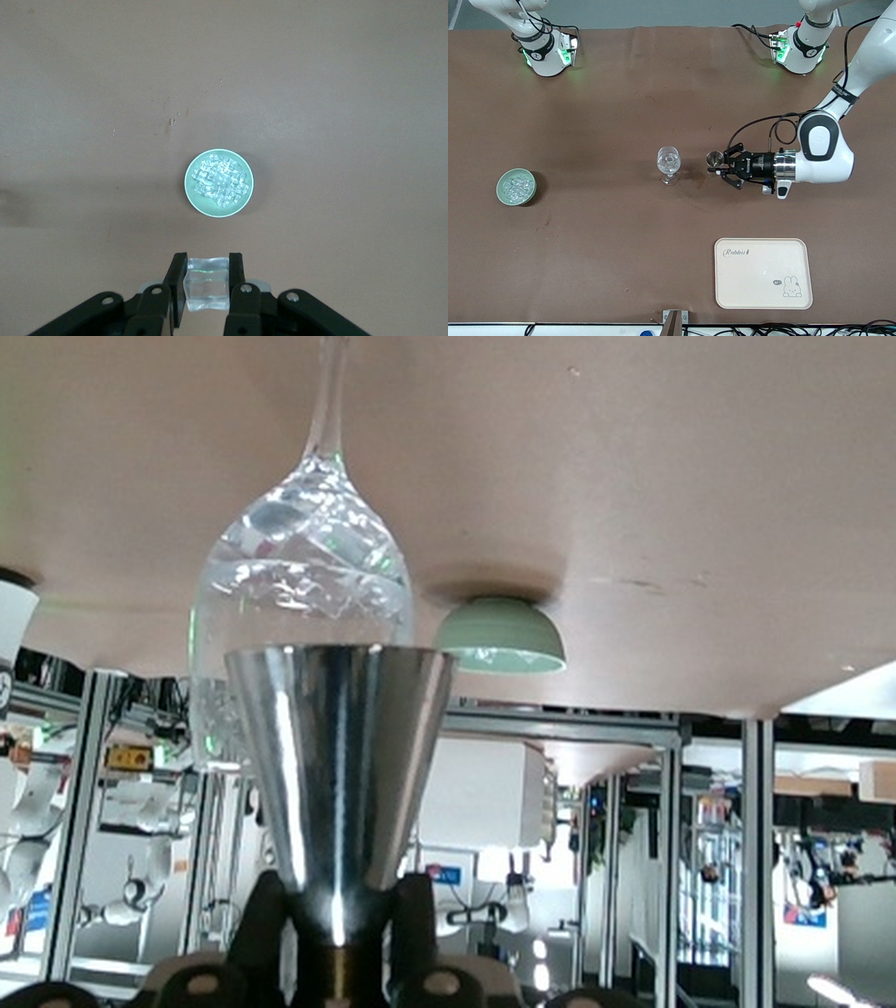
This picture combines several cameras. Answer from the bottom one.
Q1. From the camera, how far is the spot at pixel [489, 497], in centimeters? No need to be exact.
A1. 55 centimeters

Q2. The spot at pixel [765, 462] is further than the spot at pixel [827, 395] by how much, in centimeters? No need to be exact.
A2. 8 centimeters

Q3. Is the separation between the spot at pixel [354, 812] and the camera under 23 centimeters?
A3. Yes

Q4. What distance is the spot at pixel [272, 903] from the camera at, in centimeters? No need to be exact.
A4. 15 centimeters

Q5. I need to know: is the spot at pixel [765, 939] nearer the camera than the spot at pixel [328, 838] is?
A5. No

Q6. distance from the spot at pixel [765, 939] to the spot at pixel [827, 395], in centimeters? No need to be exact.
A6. 119 centimeters

